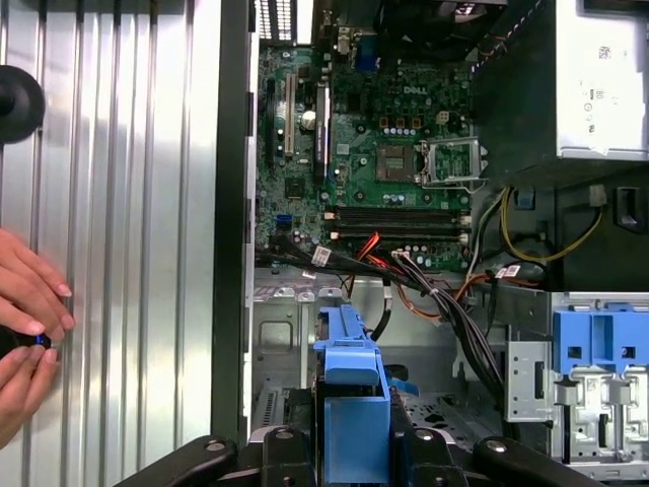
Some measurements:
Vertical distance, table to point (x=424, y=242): 1.6 cm
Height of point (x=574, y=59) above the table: 14.7 cm
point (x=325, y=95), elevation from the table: 8.4 cm
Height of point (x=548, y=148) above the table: 13.9 cm
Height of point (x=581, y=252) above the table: 5.2 cm
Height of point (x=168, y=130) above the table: 0.0 cm
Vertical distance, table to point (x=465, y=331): 10.2 cm
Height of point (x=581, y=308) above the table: 16.1 cm
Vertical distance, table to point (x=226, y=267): 17.3 cm
